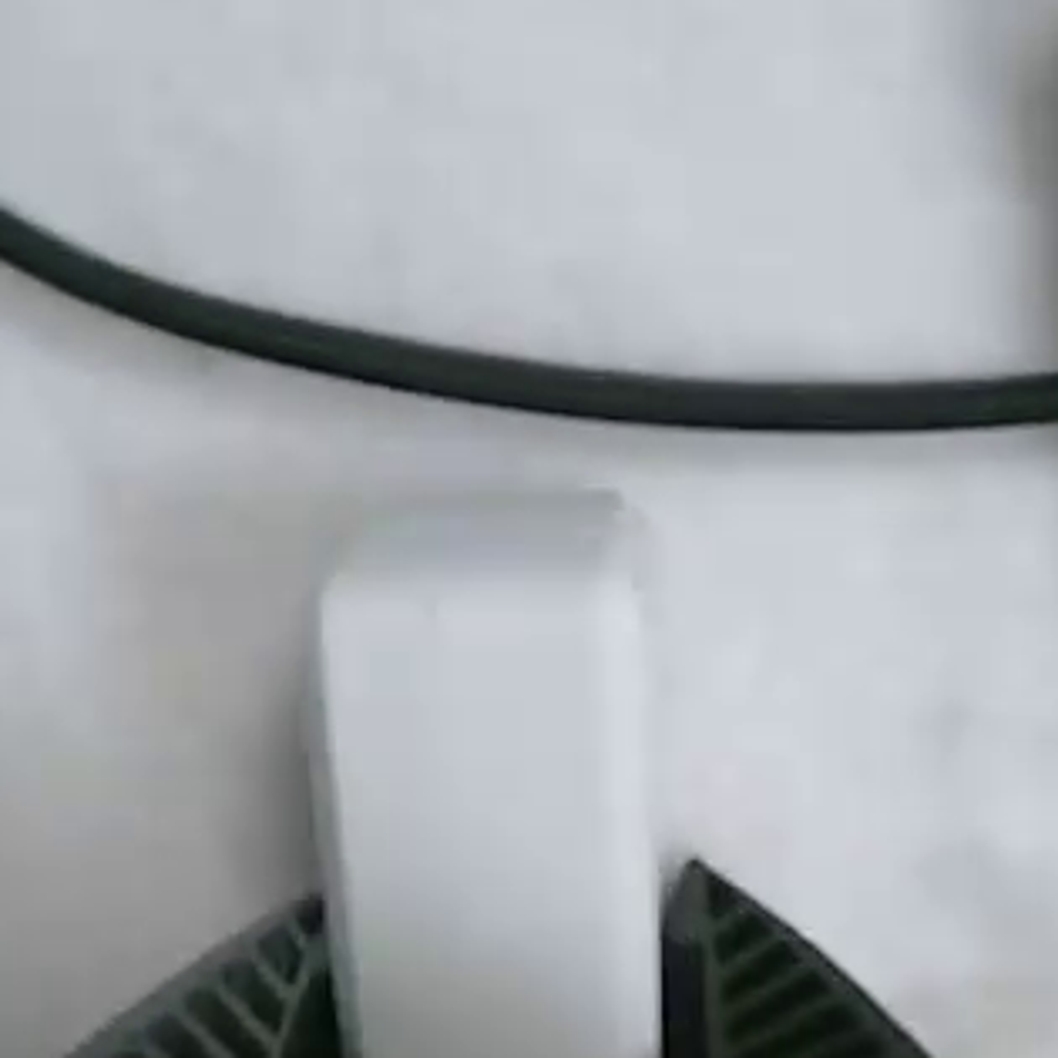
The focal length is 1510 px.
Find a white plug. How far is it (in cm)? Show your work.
Pixel: (478, 713)
Endpoints: (327, 900), (656, 884)
Span in pixels = √((656 - 327)² + (900 - 884)²) = 329 px
True span ≈ 2.2 cm
Distance from the camera = focal length · true span / span in pixels = 1510 · 2.2 / 329 = 10.1 cm
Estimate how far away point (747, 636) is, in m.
0.113
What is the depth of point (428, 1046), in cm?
10.4
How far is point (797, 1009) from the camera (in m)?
0.106
